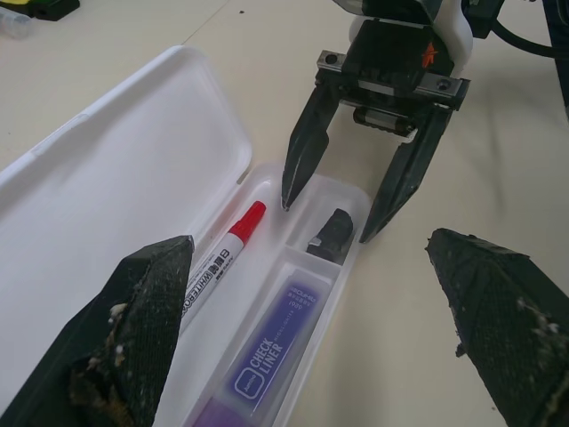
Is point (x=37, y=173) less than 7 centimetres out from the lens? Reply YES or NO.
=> NO
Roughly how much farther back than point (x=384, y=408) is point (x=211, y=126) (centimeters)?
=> 6.4 centimetres
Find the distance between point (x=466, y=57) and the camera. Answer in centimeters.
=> 16.9 centimetres
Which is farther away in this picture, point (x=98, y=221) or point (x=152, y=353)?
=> Point (x=98, y=221)
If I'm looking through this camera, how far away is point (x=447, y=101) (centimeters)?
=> 15.9 centimetres
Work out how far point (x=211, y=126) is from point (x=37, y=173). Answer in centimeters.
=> 10.8 centimetres
